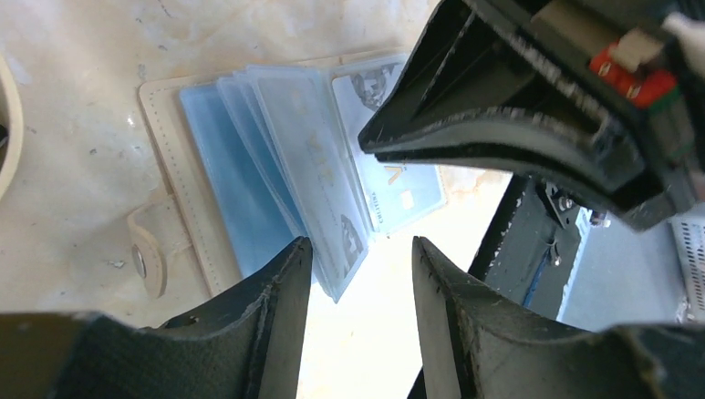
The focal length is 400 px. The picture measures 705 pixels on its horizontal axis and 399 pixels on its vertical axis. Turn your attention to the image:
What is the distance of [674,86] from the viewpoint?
81mm

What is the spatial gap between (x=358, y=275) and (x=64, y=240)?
0.435 ft

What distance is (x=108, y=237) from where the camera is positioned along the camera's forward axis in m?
0.141

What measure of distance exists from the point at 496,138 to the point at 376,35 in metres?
0.127

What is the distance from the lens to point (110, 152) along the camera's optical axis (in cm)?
14.1

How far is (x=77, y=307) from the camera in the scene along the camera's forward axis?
0.135 metres

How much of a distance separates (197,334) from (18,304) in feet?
0.347

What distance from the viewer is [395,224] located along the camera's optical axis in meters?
0.232

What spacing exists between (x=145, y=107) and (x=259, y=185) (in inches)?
2.09

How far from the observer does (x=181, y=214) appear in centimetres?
15.7

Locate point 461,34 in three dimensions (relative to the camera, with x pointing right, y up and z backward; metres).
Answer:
(0.040, 0.061, -0.143)

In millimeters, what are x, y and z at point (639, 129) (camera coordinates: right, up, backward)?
(65, 16, -86)

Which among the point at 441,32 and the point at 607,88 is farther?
the point at 441,32

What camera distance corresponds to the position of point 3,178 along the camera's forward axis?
90 mm

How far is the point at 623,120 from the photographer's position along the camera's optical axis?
88mm

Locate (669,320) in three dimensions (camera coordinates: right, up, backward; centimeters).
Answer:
(51.7, -19.7, -62.6)

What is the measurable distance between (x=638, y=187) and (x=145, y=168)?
0.164 meters

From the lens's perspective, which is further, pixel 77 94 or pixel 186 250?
pixel 186 250

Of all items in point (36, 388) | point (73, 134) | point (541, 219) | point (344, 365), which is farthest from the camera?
point (541, 219)

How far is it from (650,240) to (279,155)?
62.3 cm

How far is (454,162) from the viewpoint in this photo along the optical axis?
0.560 feet

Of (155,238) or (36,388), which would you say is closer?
(36,388)

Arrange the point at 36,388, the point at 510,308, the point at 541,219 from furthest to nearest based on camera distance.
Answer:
1. the point at 541,219
2. the point at 510,308
3. the point at 36,388
